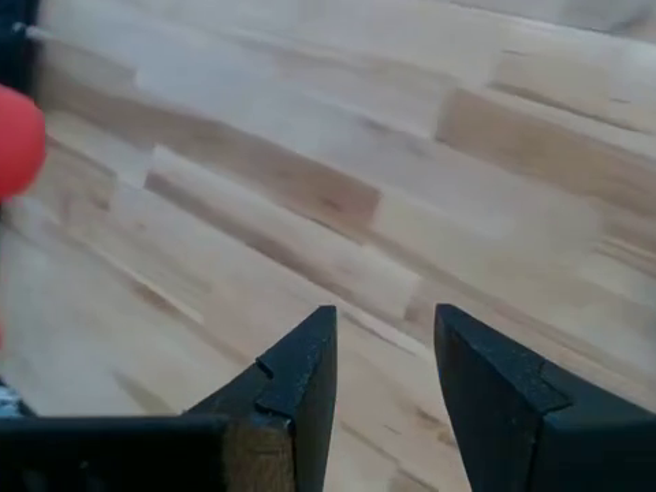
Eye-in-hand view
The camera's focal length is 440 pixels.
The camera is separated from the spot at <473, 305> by 29.5 centimetres.
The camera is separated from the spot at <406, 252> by 31.5 centimetres.
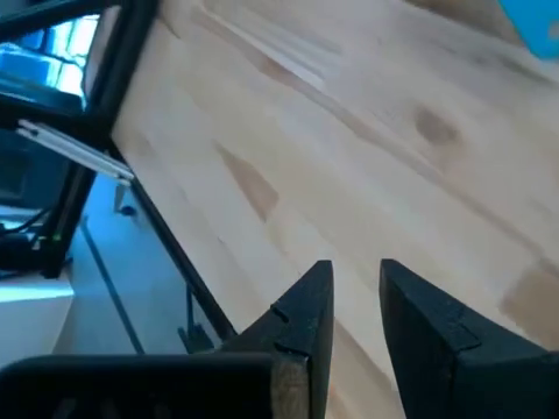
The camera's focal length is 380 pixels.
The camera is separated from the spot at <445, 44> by 24.3 centimetres.
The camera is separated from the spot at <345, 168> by 29.4 centimetres.
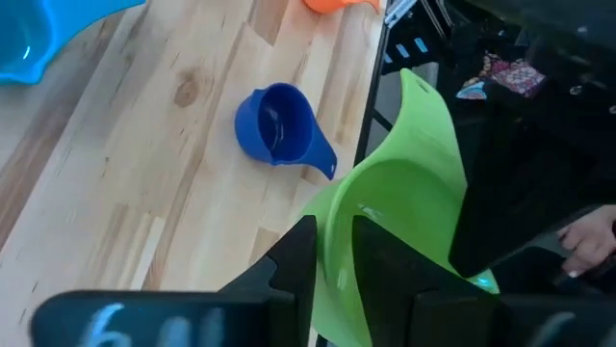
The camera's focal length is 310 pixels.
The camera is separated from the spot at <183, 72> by 27.2 centimetres.
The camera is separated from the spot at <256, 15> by 33.1 centimetres.
